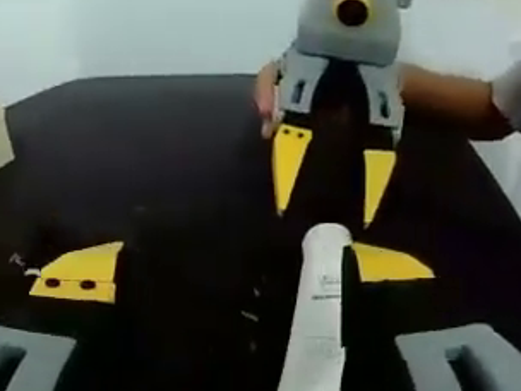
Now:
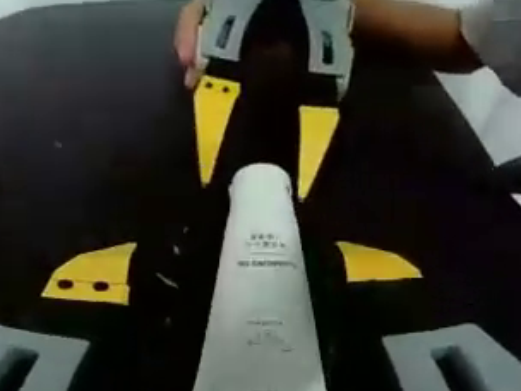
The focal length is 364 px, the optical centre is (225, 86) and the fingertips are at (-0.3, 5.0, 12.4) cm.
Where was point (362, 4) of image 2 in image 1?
[409, 78]
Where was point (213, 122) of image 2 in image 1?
[289, 161]
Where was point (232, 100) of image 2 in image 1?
[305, 144]
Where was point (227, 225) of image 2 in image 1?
[302, 271]
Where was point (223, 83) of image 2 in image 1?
[298, 130]
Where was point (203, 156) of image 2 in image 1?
[279, 187]
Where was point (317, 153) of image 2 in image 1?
[379, 189]
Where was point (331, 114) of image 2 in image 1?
[389, 156]
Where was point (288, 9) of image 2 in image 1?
[349, 76]
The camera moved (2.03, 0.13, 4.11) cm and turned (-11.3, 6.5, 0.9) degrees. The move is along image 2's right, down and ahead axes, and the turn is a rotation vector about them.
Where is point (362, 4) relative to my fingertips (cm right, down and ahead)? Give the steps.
Match in image 1: (409, 78)
Lens distortion: too large to triangulate
Depth by eye ≈ 31.9 cm
Right of the camera ≈ 12.9 cm
Down from the camera ≈ -7.7 cm
Offset = (right, down, depth) − fingertips = (12.9, -7.7, 31.9) − (-0.3, 5.0, 12.4) = (13.2, -12.7, 19.5) cm
Between the fingers? no
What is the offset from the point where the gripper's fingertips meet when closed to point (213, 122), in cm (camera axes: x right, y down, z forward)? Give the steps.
Match in image 1: (289, 161)
Lens distortion: too large to triangulate
Depth by eye ≈ 17.6 cm
Right of the camera = (x − centre x) × depth / focal length = (213 − 225) × 17.6 / 364 = -0.6 cm
Down from the camera = (y − centre y) × depth / focal length = (122 − 86) × 17.6 / 364 = 1.7 cm
Offset = (right, down, depth) − fingertips = (-0.6, 1.7, 17.6) − (-0.3, 5.0, 12.4) = (-0.3, -3.3, 5.2) cm
Between the fingers? no
